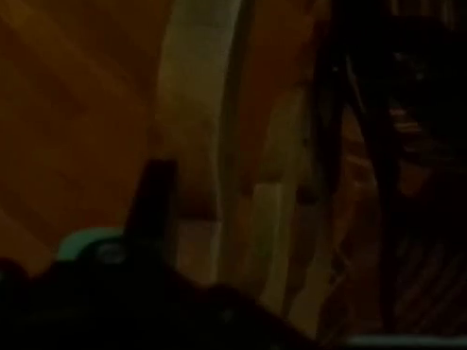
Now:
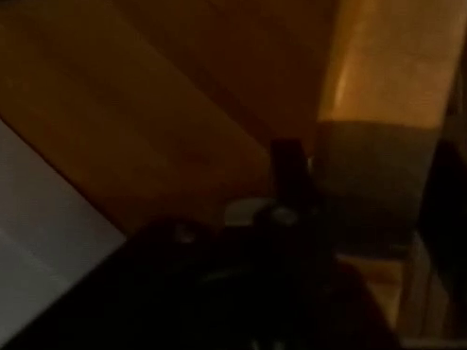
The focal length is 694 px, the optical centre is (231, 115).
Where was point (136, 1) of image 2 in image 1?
out of view
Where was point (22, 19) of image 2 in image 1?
out of view
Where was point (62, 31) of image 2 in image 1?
out of view
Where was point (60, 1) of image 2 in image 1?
out of view
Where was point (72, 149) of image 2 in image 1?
out of view
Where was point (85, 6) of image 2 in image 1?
out of view
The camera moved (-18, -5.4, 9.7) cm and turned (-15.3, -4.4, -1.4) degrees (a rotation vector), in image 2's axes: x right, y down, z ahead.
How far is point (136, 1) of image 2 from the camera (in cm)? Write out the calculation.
In image 1: out of view, so can't triangulate
Depth ≈ 120.8 cm
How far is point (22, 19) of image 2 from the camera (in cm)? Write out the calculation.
In image 1: out of view, so can't triangulate
Depth ≈ 125.9 cm
